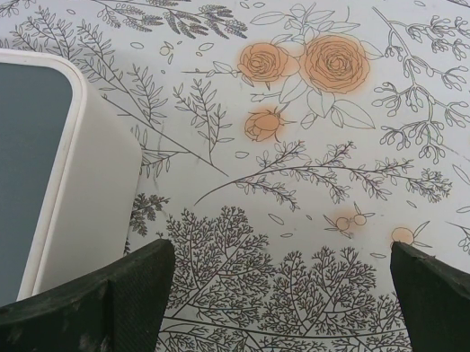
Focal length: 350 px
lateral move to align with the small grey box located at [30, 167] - 9 cm left
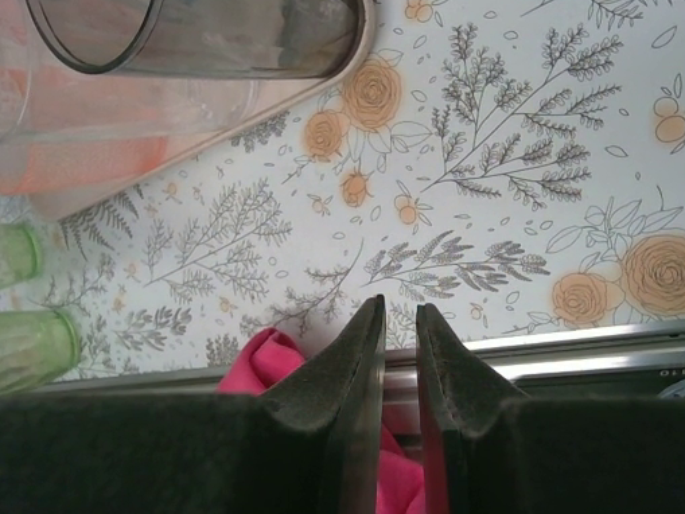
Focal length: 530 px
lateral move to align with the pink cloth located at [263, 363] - 9 cm left
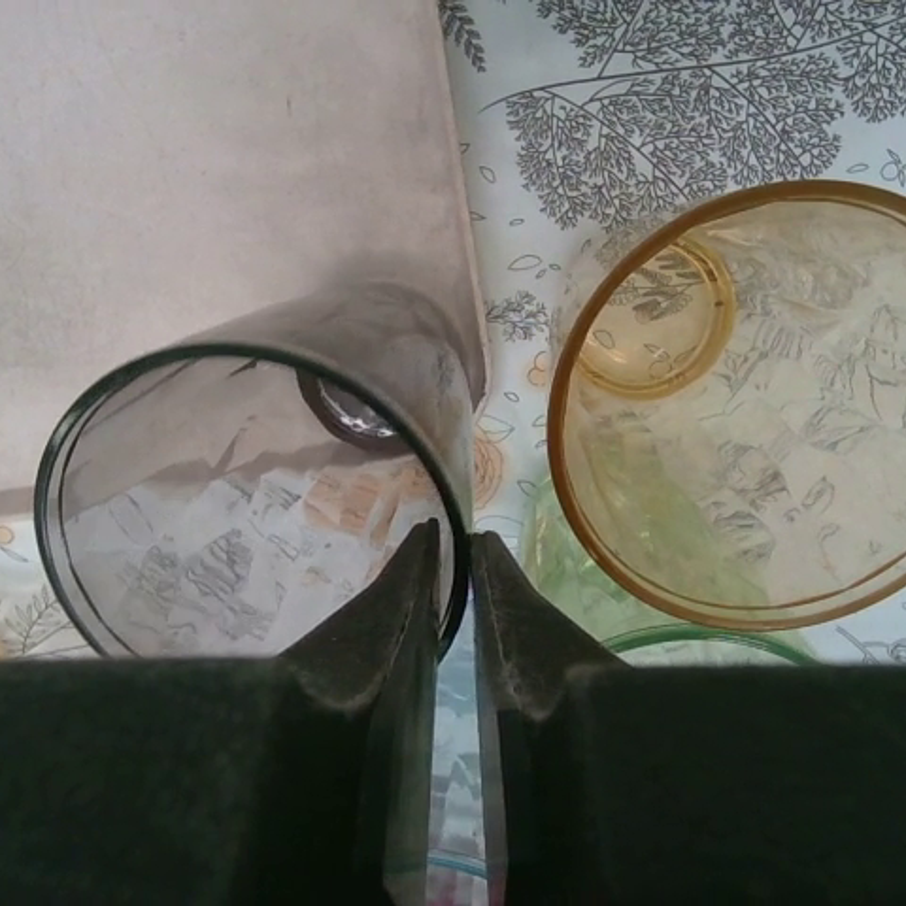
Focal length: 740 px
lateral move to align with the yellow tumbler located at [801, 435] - 13 cm right
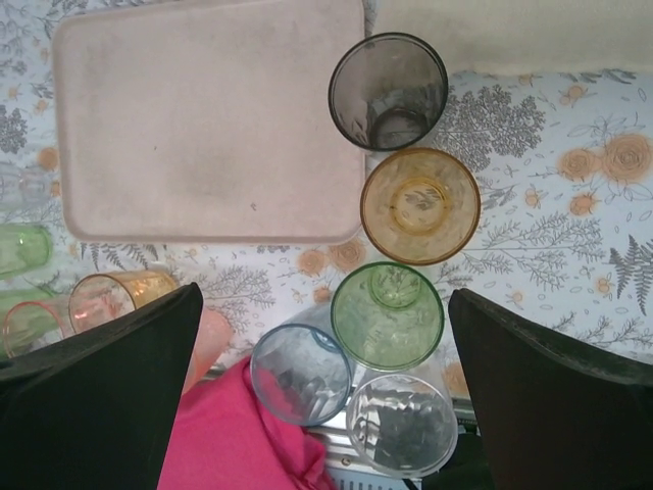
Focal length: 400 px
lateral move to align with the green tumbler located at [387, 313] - 5 cm right
